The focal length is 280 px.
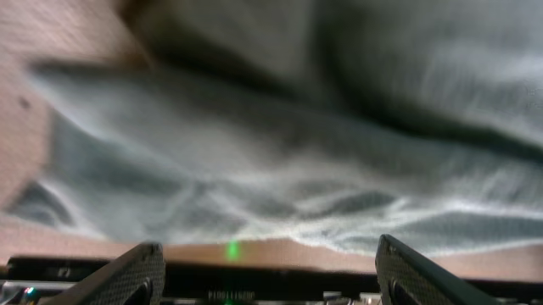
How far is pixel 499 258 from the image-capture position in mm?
212

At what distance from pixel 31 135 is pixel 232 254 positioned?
6.58 inches

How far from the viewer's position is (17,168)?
0.303 feet

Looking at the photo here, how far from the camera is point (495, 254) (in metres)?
0.20

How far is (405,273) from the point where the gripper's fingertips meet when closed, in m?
0.04

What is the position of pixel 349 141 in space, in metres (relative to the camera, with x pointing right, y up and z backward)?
(0.017, 0.003, -0.062)

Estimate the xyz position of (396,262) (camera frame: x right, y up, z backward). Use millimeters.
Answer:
(37, -32, -81)

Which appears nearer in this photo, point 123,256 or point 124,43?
point 124,43

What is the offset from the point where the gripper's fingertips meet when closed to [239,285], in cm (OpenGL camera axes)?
(-3.0, -9.1, -16.2)

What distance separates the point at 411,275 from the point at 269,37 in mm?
69

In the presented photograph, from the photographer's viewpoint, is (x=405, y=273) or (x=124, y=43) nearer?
(x=124, y=43)

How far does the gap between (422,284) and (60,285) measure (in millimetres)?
295

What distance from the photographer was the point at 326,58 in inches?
1.91

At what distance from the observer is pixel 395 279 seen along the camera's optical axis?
0.268 feet

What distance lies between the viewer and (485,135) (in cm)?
6.3

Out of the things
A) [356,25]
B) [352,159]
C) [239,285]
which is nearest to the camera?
[356,25]

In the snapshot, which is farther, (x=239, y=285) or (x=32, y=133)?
(x=239, y=285)

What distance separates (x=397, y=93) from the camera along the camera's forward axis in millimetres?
54

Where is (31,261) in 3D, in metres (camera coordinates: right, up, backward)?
(-0.207, -0.093, -0.235)

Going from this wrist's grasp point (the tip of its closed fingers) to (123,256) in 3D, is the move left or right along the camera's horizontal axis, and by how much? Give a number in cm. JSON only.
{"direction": "left", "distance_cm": 4.0}

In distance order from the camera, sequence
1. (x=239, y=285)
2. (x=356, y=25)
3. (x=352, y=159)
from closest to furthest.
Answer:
(x=356, y=25)
(x=352, y=159)
(x=239, y=285)

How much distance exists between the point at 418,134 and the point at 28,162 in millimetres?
116

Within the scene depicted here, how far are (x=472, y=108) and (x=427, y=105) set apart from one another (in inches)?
0.40

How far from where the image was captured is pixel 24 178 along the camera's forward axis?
0.10m

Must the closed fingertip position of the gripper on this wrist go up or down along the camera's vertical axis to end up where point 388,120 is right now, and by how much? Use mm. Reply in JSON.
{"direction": "up", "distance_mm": 41}

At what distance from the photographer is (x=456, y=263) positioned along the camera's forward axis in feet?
0.75

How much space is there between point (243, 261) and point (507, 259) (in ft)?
0.68
